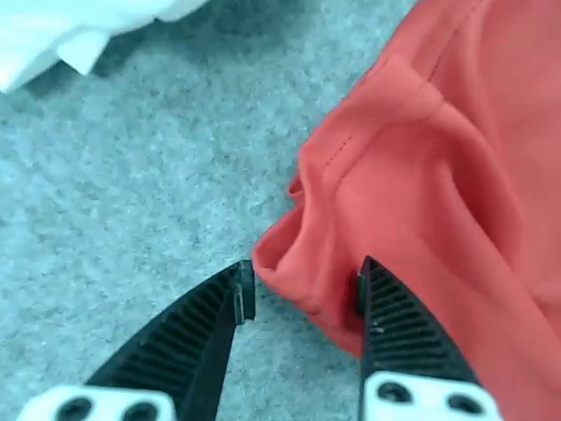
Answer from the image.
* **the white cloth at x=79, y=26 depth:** 10.8 cm.
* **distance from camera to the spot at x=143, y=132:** 13.2 cm.
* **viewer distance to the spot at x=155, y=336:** 9.3 cm.
